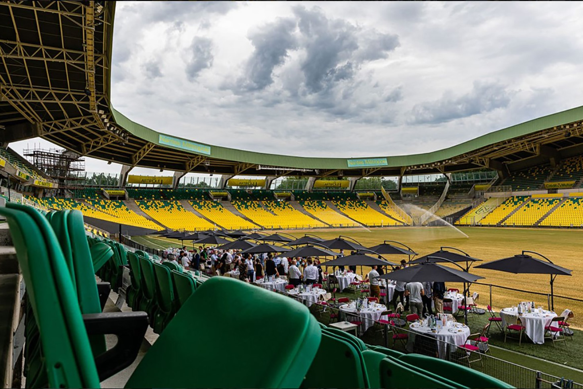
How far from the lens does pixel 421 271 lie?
10.1 metres

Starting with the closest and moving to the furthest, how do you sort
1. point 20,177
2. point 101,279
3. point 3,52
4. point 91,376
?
point 91,376 < point 101,279 < point 3,52 < point 20,177

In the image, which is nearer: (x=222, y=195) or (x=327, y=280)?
(x=327, y=280)

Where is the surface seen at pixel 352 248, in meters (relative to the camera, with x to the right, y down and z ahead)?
(2.75, 2.44, 17.42)

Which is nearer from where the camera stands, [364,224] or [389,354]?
[389,354]

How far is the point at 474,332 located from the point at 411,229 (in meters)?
48.0

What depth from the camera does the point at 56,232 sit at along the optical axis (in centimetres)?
138

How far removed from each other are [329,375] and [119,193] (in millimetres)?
64330

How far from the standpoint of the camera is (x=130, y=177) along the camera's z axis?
63.3m

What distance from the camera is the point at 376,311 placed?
36.8ft

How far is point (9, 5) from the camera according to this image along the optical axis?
1501 cm

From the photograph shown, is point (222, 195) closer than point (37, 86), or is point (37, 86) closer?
point (37, 86)

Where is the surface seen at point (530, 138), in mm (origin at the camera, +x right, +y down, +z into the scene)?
(29700, -6919, 48250)

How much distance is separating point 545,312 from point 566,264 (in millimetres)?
13664

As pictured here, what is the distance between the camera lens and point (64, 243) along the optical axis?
132cm

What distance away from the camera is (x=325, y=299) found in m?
13.5

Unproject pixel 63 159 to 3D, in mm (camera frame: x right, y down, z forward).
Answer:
(-30830, -4699, 52469)

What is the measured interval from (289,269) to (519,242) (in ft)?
84.4

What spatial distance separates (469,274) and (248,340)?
1049 centimetres

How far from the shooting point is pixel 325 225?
61.4m

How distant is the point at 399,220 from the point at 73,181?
5307 cm

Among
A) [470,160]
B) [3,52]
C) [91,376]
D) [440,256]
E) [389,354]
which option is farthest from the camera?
[470,160]

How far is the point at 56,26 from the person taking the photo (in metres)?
18.6
